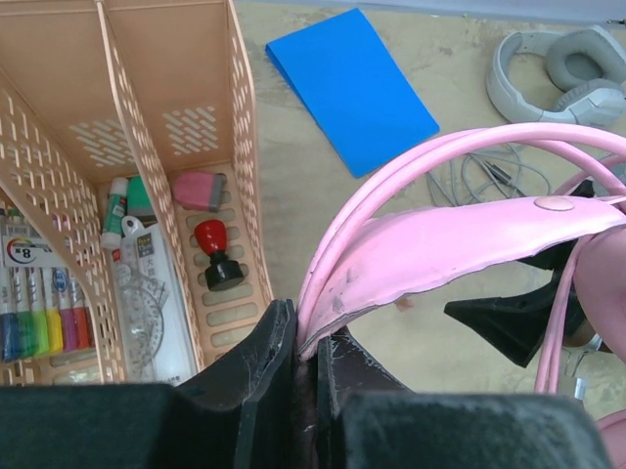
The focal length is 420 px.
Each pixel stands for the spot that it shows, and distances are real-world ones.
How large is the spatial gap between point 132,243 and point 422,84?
1.515ft

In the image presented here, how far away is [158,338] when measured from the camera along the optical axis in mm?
447

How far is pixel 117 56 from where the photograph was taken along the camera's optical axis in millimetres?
291

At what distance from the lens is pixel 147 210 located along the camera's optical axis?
47.8 cm

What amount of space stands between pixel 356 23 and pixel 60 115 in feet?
1.424

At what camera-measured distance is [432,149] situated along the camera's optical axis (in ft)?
0.425

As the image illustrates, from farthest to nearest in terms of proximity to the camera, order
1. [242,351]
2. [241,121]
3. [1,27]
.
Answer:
[241,121] > [1,27] > [242,351]

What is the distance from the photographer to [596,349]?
1.712ft

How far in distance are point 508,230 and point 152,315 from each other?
0.414 metres

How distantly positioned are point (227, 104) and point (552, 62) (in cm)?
54.9

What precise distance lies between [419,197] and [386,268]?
0.478m

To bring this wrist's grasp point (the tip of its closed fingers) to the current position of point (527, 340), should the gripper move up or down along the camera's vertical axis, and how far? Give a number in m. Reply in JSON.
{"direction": "down", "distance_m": 0.059}

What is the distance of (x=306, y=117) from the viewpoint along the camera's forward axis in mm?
579

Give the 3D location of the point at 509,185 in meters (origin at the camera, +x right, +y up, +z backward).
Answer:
(0.288, 0.072, -0.602)

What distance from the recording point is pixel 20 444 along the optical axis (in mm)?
31

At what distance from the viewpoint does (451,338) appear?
20.54 inches

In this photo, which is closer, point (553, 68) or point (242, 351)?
point (242, 351)

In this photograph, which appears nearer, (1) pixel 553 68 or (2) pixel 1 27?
(2) pixel 1 27

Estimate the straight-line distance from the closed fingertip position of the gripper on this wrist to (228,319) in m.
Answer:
0.356

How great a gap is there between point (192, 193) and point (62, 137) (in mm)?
143

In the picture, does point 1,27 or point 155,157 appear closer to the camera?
point 1,27

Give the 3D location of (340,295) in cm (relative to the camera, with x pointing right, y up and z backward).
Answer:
(0.8, -1.6, -11.3)

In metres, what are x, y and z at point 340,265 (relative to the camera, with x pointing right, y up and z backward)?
(0.008, -0.009, -0.123)

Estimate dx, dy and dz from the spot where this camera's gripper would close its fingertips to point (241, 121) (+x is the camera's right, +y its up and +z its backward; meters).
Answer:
(-0.060, 0.123, -0.214)

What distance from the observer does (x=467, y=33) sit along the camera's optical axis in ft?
2.213

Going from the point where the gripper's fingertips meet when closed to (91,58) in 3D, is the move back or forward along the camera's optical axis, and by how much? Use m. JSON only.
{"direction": "forward", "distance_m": 0.163}

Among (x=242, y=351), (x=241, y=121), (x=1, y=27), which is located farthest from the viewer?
(x=241, y=121)
